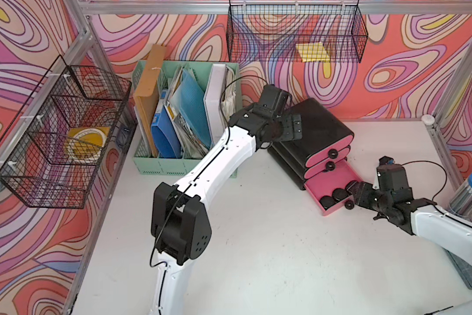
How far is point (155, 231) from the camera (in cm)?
56.8
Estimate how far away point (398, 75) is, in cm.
112.0
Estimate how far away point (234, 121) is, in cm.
65.1
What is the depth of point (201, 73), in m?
1.04
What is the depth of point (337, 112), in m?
1.22
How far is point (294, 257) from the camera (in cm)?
89.6
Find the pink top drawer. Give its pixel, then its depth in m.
(333, 152), 0.929 m
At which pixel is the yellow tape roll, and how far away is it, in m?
(84, 144), 0.711 m
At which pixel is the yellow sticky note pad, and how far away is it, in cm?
(314, 51), 93.0 cm
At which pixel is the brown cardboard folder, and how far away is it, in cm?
(147, 100), 82.3 cm
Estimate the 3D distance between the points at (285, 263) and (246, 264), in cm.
10.9
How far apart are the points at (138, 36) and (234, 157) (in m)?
0.64
